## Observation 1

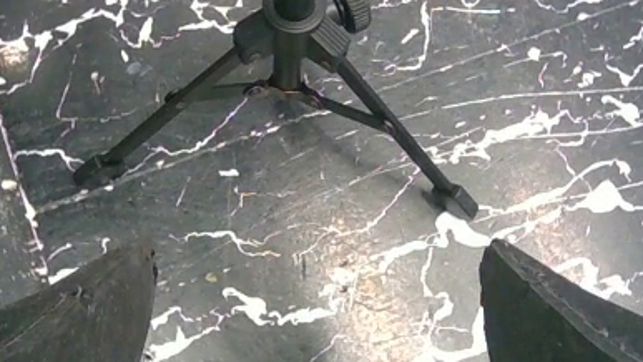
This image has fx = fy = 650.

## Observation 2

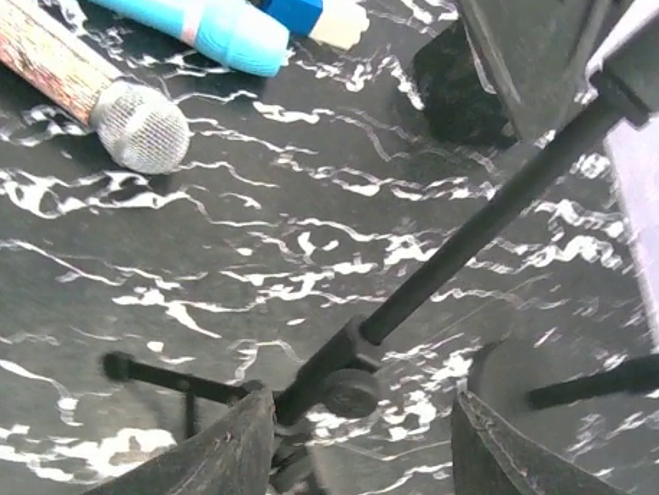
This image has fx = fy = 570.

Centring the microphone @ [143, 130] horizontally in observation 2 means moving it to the right.
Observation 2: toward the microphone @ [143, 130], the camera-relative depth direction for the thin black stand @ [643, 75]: farther
